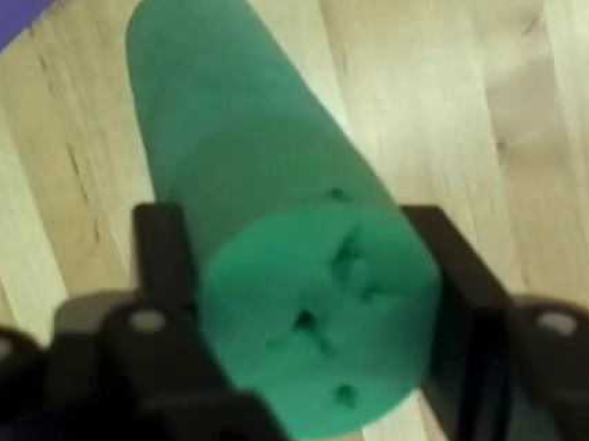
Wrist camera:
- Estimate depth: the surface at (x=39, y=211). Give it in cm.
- 42.1 centimetres
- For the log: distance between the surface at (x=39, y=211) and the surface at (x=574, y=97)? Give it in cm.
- 21.7 centimetres
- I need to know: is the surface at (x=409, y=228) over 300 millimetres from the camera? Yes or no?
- no
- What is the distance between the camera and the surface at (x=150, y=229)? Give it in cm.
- 15.3 centimetres
